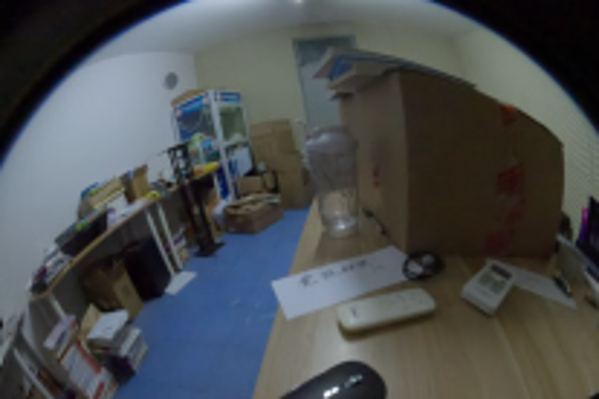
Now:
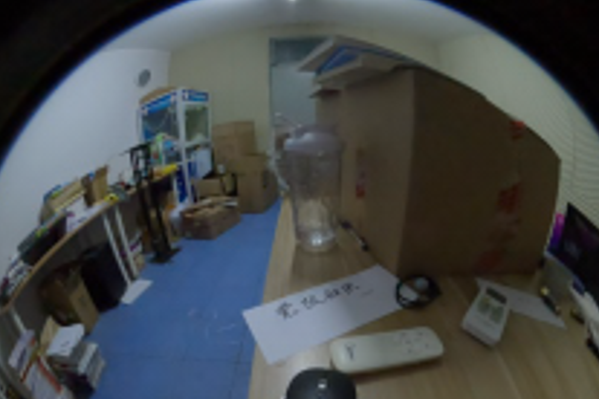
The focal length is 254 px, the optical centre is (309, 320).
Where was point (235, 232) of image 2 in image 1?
[278, 227]
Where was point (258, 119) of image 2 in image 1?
[294, 119]
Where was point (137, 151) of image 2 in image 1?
[175, 151]
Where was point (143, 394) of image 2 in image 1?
[183, 376]
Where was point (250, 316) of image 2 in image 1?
[277, 286]
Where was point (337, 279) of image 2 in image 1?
[353, 256]
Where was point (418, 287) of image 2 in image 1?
[424, 262]
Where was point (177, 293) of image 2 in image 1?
[221, 284]
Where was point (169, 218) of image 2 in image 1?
[212, 214]
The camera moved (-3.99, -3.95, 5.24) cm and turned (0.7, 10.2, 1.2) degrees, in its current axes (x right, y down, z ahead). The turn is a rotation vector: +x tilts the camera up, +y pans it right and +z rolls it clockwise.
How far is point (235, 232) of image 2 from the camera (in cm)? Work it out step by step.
Match in image 1: (278, 227)
Lens distortion: too large to triangulate
Depth ~ 234.6 cm
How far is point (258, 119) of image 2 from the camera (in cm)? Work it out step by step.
Match in image 1: (294, 119)
Lens distortion: too large to triangulate
Depth ~ 244.6 cm
